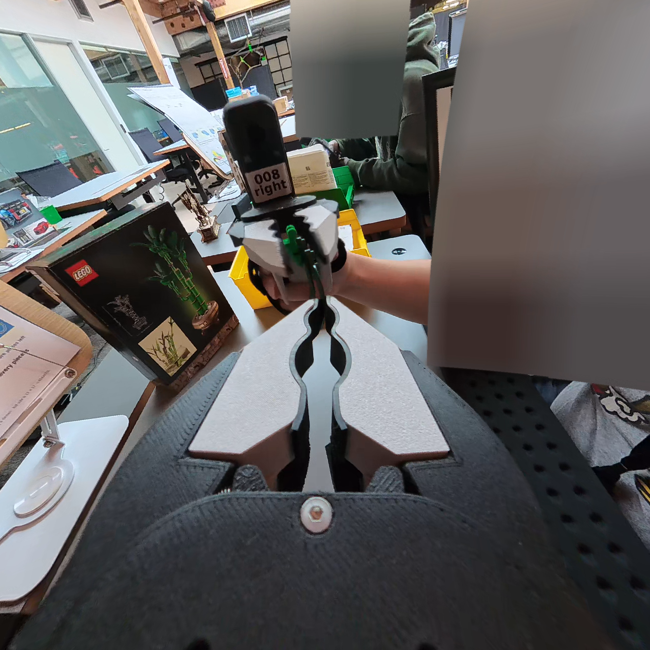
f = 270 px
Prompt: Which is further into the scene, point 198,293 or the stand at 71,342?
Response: For point 198,293 versus the stand at 71,342, the deeper object is point 198,293.

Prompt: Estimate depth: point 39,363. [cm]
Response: Point 39,363 has a depth from the camera of 34.8 cm.

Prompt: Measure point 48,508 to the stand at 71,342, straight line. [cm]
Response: The segment joining point 48,508 and the stand at 71,342 has a length of 22.6 cm.

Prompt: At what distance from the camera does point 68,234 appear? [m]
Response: The distance from the camera to point 68,234 is 1.637 m.

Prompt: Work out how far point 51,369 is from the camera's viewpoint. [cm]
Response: Point 51,369 has a depth from the camera of 35.5 cm.

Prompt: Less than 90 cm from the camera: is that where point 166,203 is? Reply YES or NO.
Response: YES

